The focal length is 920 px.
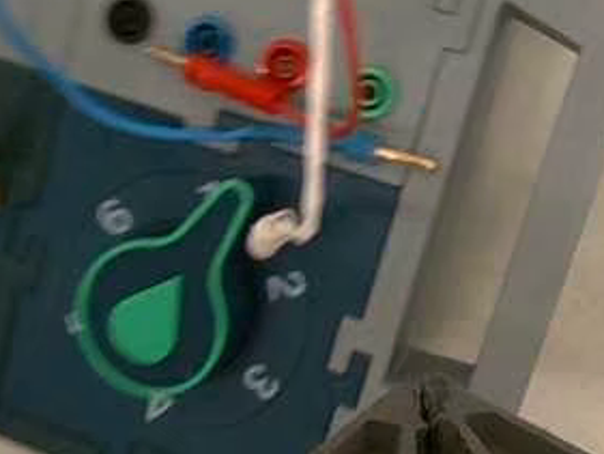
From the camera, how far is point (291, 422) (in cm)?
25.6

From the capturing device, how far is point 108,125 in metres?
0.260

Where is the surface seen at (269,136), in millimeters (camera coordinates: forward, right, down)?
(238, -8, -23)

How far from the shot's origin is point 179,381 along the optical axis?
0.241m

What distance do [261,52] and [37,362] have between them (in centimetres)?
11.4

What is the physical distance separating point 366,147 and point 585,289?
119mm

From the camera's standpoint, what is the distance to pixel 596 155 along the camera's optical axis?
22.5 centimetres

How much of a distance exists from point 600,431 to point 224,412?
5.52 inches

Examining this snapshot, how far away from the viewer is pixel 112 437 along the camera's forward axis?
0.272 metres

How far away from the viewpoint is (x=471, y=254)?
29.7cm

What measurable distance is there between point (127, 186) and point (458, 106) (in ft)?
0.312

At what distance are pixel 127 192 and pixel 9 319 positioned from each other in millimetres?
55

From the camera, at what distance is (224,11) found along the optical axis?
24.7 centimetres

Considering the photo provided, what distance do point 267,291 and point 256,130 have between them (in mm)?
45

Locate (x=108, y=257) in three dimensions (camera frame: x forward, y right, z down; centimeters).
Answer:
(24.3, -5.0, 0.8)

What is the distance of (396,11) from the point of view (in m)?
0.234

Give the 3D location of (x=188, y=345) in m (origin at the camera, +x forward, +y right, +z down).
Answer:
(0.239, -0.029, 0.031)

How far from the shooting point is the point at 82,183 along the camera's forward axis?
26.5 centimetres
